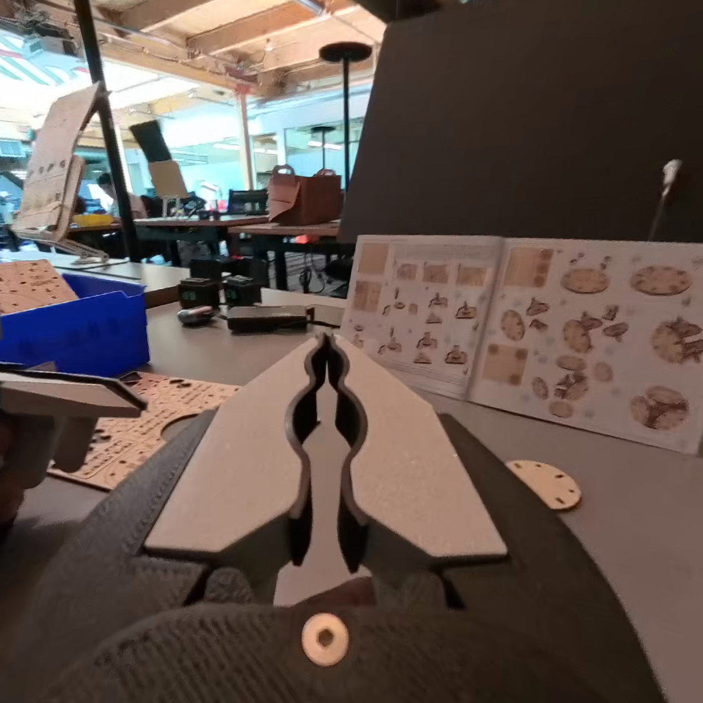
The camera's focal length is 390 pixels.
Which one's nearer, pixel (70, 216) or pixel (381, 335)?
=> Pixel (381, 335).
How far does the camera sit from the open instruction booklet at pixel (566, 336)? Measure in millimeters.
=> 373 millimetres.
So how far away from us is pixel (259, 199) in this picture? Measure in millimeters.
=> 3354 millimetres.
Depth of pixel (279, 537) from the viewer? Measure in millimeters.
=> 67 millimetres.
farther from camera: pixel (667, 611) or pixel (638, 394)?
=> Pixel (638, 394).
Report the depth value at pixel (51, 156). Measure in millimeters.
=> 1098 millimetres.
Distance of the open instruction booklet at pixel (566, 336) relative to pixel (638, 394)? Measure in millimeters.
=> 74 millimetres.
